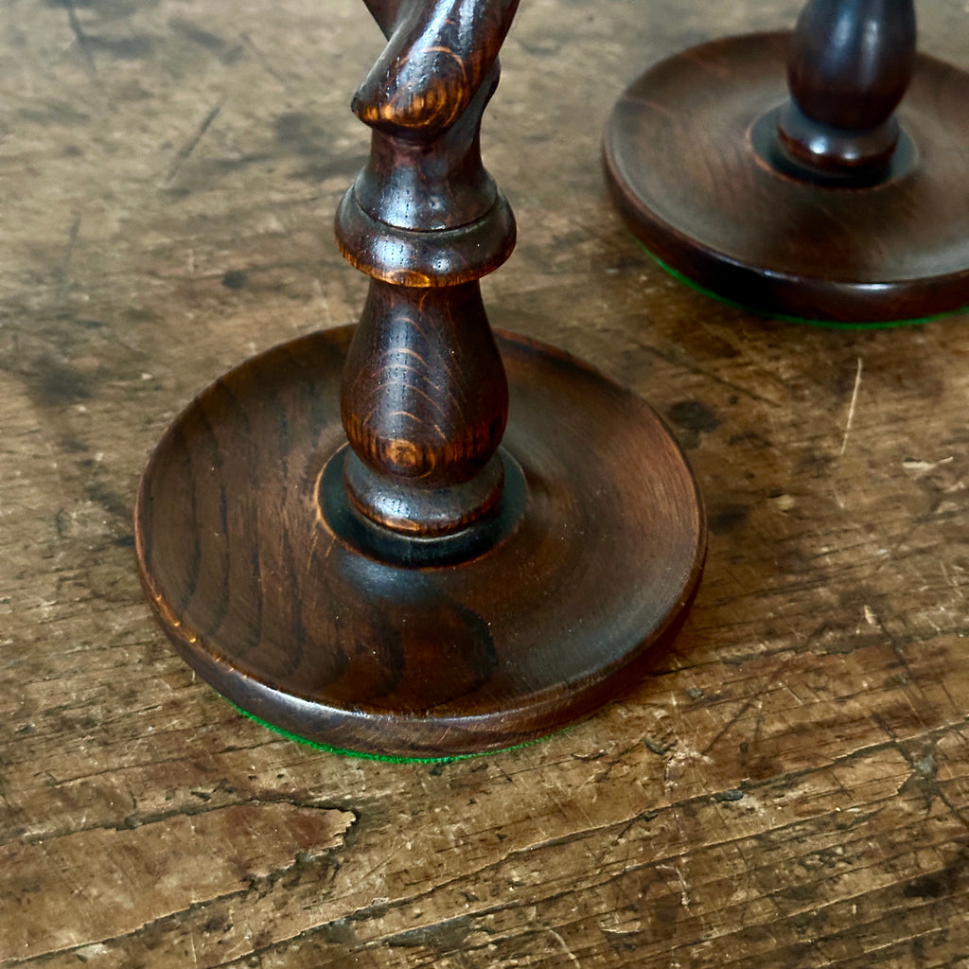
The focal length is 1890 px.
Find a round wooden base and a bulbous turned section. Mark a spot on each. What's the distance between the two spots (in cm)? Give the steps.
Round wooden base: at (414, 617), depth ~ 39.4 cm
Bulbous turned section: at (424, 410), depth ~ 38.8 cm
Difference in the image plane ~ 4.3 cm
Depth difference = 39.4 - 38.8 = 0.6 cm
Total distance = sqrt(difference in the image plane**2 + depth difference**2) = sqrt(4.3**2 + 0.6**2) = 4.3 cm
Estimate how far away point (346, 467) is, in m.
0.418
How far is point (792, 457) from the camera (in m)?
0.456
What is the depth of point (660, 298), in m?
0.506
